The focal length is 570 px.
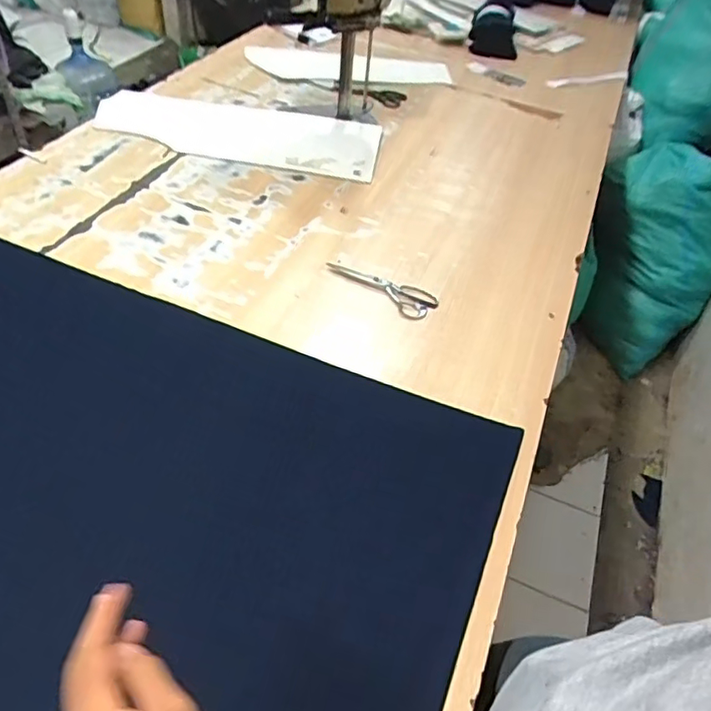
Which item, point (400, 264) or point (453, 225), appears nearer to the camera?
point (400, 264)

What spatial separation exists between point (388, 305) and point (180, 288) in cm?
37.8

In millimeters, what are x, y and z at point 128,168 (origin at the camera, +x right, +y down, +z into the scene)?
(-509, -418, 1280)

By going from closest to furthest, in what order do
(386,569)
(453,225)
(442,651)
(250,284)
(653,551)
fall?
(442,651) < (386,569) < (250,284) < (453,225) < (653,551)

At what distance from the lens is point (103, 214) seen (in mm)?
1152

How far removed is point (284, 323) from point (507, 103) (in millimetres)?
1154

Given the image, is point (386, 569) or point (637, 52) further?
point (637, 52)

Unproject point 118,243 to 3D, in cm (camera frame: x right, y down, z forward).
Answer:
(-46.1, -21.8, 110.9)

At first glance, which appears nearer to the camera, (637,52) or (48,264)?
(48,264)

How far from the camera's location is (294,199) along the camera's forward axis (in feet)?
4.207

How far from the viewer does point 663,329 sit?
1.807 metres

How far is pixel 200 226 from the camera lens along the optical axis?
3.839ft

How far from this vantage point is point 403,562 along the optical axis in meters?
0.804

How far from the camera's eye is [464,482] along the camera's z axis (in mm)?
845

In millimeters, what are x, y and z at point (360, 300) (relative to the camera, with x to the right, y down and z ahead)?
(10, -99, 1037)

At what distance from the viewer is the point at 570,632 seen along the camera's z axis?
1.428 m

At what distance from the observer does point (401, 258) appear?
111.8 cm

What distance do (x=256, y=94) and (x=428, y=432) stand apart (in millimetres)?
1195

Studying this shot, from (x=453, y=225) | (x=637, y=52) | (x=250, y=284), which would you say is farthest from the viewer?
(x=637, y=52)

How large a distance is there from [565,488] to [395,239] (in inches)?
36.91

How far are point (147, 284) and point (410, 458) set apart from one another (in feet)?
1.864

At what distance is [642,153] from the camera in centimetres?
170.8

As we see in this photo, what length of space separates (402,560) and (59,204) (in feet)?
3.233
